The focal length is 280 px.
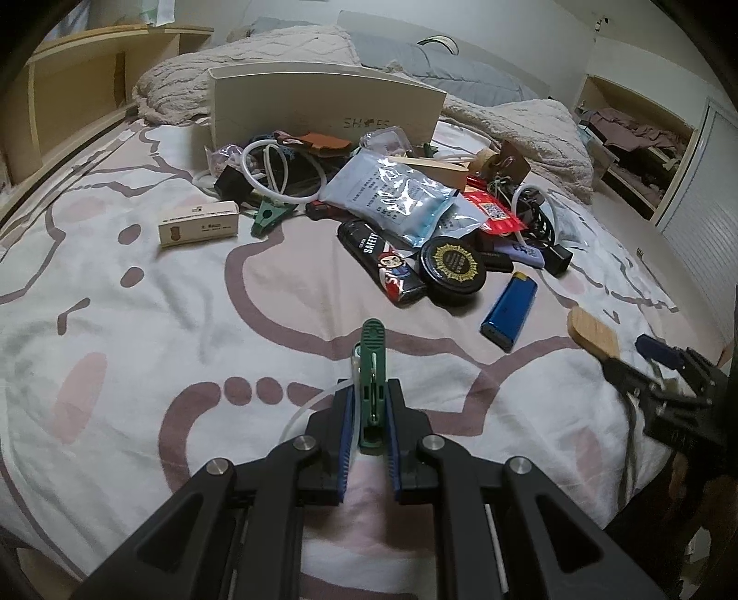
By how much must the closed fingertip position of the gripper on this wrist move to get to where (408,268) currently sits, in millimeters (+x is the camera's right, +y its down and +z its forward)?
(27, -65, 46)

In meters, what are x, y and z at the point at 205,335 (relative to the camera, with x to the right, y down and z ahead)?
(-0.077, 0.009, 0.119)

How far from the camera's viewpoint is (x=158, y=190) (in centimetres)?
19.3

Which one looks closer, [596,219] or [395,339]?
[395,339]

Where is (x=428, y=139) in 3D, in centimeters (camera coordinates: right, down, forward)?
(9.2, -26.2, 35.3)

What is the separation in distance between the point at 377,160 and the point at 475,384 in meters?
0.195

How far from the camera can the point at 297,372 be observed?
118 mm

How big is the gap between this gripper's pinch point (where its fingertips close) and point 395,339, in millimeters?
31

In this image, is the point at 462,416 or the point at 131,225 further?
the point at 131,225

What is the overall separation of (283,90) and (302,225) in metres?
0.166

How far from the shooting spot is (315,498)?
0.064 meters

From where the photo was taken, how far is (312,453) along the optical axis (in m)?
0.072

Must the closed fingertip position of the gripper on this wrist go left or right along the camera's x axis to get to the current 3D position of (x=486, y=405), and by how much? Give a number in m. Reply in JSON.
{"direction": "right", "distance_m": 0.057}

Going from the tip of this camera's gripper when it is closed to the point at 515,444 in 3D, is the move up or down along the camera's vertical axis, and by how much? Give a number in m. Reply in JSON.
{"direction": "down", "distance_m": 0.023}

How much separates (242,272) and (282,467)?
0.396ft

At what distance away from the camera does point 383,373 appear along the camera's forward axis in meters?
0.116

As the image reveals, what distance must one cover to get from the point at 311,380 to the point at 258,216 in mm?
130

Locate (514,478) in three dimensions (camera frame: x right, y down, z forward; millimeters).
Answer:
(40, 43, 59)

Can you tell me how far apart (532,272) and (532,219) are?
63 mm

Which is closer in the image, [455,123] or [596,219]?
[596,219]

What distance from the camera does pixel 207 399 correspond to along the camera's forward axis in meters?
0.098

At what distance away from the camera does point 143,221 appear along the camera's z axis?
16.4 centimetres

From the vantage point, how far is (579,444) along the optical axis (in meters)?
0.108

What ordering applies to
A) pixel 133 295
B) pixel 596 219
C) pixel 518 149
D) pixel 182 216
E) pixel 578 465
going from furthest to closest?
1. pixel 518 149
2. pixel 596 219
3. pixel 182 216
4. pixel 133 295
5. pixel 578 465

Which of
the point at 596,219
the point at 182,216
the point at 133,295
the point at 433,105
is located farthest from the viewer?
the point at 596,219

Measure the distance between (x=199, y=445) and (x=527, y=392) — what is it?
0.510 feet

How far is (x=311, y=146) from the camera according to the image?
0.678 feet
